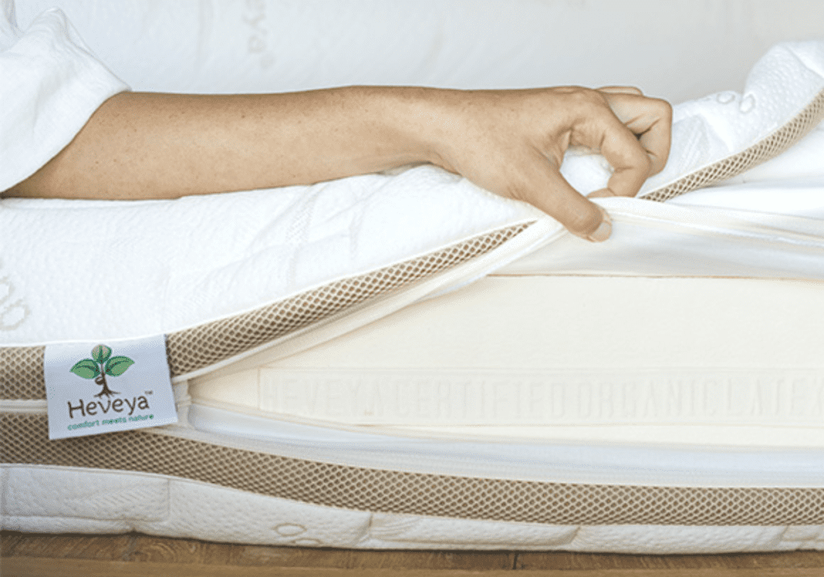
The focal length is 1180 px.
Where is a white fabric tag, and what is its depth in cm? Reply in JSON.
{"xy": [108, 385], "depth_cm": 71.1}
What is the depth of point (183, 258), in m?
0.713
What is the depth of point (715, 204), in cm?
71.7
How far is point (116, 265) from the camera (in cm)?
71.2
